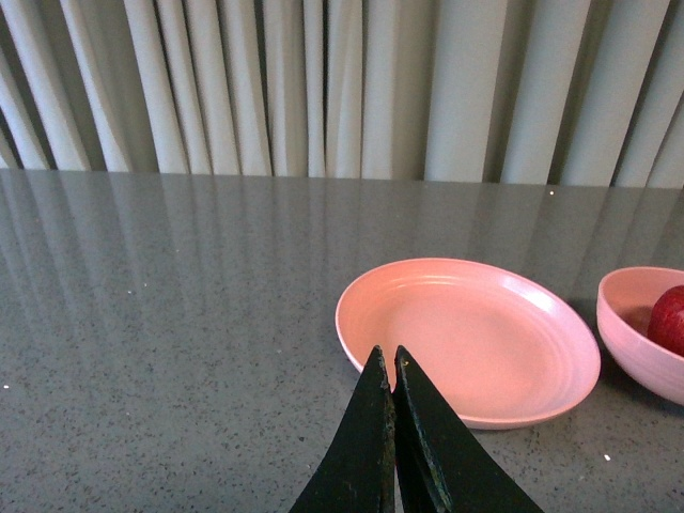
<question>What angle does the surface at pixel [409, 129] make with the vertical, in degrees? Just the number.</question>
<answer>3</answer>
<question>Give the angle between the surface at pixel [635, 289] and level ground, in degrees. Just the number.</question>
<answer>72</answer>
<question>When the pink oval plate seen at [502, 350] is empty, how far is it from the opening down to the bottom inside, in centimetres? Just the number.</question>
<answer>2.4</answer>
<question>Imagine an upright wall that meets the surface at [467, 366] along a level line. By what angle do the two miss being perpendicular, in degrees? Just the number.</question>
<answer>1</answer>
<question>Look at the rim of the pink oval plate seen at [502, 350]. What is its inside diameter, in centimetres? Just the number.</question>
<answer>18.4</answer>
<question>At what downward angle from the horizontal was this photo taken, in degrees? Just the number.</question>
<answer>28</answer>
